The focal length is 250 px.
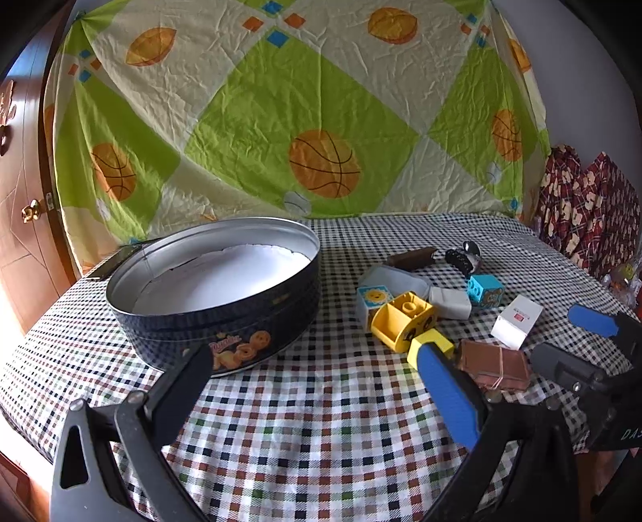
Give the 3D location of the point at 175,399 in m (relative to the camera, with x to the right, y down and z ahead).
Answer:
(-0.050, 0.045, 0.070)

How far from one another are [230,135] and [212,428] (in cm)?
50.5

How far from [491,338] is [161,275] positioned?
18.25 inches

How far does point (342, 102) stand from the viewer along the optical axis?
1.386ft

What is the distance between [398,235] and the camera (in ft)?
1.52

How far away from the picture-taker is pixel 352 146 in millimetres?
477

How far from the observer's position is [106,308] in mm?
279

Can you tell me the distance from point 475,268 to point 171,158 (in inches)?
24.83

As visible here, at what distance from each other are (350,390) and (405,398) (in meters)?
0.04

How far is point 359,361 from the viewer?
202 millimetres

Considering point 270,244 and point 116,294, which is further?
point 270,244

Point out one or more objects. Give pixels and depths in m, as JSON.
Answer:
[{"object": "cookie tin", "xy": [217, 297], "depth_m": 0.294}]

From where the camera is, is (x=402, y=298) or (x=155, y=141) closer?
(x=402, y=298)

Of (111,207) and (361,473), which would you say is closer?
(361,473)

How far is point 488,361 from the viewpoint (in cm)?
16.1

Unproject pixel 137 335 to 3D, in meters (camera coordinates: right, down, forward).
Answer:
(-0.156, 0.054, 0.171)

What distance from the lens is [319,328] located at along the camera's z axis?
246 millimetres

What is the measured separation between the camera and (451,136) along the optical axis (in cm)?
46.9
